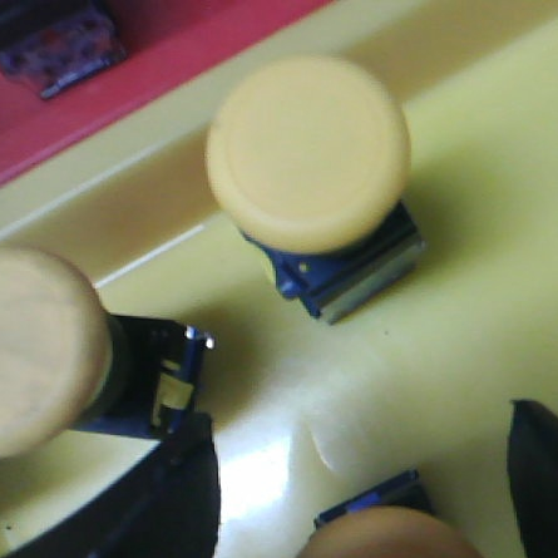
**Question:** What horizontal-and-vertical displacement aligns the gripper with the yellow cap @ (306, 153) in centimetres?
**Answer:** Adjust 1.3 centimeters left and 5.3 centimeters up.

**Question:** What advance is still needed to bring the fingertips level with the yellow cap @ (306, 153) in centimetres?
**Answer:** 1.9 centimeters forward.

